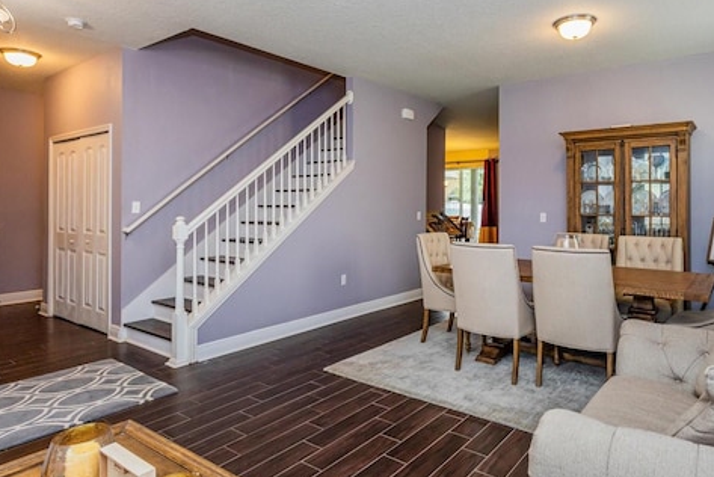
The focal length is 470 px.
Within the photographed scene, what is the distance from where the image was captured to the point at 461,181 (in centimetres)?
1305

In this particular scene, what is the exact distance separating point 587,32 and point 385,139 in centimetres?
278

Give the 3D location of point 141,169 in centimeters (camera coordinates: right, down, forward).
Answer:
(-215, -70, 479)

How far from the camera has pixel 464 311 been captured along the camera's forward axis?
3.61 meters

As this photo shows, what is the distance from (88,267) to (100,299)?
0.42m

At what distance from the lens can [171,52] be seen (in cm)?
495

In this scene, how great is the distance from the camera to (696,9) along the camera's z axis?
11.0 ft

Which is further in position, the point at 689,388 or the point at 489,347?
the point at 489,347

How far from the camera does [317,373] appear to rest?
373 cm

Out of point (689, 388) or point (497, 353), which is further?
point (497, 353)

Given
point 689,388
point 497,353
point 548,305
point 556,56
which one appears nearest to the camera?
point 689,388

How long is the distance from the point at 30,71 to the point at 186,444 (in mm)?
5062

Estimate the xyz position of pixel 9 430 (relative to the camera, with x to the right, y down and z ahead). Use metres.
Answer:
(-1.94, 1.07, 2.83)

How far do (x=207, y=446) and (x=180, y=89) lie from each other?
12.5 feet

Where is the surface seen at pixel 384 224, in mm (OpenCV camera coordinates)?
(361, -197, 6061)

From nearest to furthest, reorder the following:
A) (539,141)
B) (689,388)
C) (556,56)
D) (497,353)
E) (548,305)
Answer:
1. (689,388)
2. (548,305)
3. (497,353)
4. (556,56)
5. (539,141)

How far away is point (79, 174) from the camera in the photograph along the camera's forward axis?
17.5 feet

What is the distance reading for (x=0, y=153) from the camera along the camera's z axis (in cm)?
631

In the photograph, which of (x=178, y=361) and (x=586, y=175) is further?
(x=586, y=175)

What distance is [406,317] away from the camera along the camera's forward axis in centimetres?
553

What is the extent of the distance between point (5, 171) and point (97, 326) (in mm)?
2903

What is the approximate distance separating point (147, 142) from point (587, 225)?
4.64 metres

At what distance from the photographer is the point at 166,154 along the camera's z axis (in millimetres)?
4999
